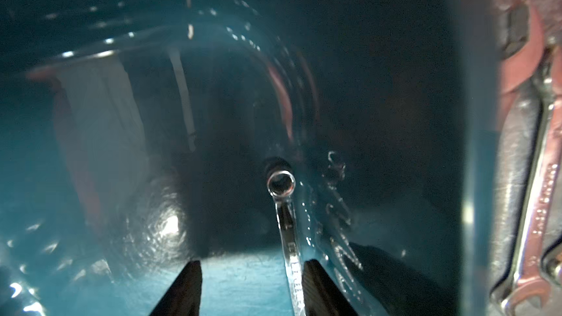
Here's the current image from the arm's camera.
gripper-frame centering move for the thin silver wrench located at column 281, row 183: Right by 1.3 cm; up by 2.7 cm.
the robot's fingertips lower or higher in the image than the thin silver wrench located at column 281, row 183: Lower.
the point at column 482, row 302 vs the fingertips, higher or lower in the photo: Lower.
